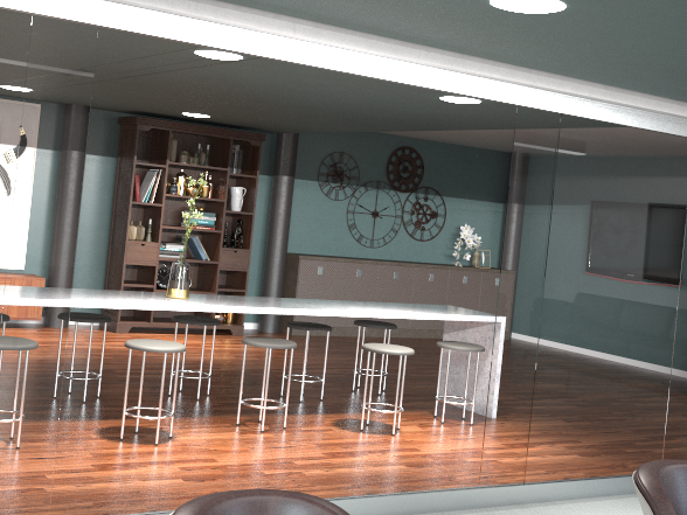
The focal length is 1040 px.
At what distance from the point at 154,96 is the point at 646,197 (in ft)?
13.1

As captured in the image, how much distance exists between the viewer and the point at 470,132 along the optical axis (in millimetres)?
10316

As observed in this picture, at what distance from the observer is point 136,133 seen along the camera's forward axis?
370 inches

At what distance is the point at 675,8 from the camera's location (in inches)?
125

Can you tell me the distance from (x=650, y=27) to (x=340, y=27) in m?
1.24

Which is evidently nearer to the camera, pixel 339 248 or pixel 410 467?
pixel 410 467

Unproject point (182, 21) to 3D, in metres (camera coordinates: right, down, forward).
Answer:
(-0.60, -0.88, 3.83)

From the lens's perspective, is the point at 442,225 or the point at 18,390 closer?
the point at 18,390

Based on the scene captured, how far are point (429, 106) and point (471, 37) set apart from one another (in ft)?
8.55

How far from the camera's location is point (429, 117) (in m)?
7.31

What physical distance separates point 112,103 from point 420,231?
430 cm

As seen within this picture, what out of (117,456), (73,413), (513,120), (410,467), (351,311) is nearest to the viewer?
(117,456)

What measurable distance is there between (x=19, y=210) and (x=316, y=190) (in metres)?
7.53

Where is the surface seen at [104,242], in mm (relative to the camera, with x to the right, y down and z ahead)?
(-2269, -147, 9850)

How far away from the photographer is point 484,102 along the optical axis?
6086 mm

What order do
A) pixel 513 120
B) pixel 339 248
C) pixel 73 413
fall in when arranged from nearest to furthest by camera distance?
pixel 73 413
pixel 513 120
pixel 339 248

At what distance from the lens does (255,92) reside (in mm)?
6841

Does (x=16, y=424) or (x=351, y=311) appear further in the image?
(x=351, y=311)

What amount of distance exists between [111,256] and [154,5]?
6292mm

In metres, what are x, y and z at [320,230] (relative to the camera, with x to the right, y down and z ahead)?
(-0.25, -0.29, 11.15)

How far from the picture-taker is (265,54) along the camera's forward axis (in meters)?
4.03

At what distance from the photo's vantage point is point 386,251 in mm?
11638

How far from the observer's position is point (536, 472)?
506 centimetres
